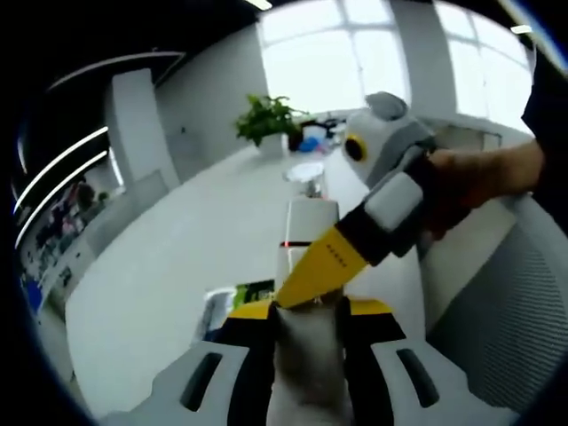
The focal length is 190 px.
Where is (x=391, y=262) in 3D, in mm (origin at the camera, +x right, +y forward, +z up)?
(136, 261, -67)

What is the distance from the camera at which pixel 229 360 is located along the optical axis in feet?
0.16

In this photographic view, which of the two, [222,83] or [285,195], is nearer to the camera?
[285,195]

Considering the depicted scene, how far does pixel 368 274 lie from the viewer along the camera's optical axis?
0.25 metres

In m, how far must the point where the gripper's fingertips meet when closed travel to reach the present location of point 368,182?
0.11

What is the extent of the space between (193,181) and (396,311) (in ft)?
3.85

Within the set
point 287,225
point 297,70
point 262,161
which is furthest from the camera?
point 297,70

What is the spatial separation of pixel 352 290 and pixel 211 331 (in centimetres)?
20.6

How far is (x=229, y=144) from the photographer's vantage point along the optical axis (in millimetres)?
2410

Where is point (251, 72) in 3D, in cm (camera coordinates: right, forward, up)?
(-65.3, 180.5, 186.5)

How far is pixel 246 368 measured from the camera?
0.158 feet

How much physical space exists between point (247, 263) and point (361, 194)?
31.3cm

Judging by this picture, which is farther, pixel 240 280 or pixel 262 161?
pixel 262 161

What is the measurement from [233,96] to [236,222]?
7.823 ft

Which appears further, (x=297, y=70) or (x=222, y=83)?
(x=222, y=83)

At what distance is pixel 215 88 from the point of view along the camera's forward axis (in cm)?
196.2

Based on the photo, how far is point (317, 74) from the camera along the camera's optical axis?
1712 millimetres

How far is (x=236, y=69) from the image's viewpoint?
70.64 inches

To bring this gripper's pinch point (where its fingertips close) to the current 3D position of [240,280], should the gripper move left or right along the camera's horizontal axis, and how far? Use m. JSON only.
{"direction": "left", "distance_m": 0.101}

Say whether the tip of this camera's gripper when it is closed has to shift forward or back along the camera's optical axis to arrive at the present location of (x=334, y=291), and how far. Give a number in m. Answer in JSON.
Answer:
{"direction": "back", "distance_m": 0.020}

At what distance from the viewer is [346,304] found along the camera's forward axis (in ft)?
0.33

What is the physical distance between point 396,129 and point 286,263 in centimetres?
12.3

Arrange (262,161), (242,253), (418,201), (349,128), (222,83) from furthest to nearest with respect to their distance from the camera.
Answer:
(222,83) → (262,161) → (242,253) → (349,128) → (418,201)

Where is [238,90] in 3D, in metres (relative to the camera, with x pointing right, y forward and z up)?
(-0.850, 1.963, 1.680)

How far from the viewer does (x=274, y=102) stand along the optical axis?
89.5cm

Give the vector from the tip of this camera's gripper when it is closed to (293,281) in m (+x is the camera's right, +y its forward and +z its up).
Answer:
(-0.002, -0.043, 0.022)

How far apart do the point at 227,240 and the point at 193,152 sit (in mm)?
2923
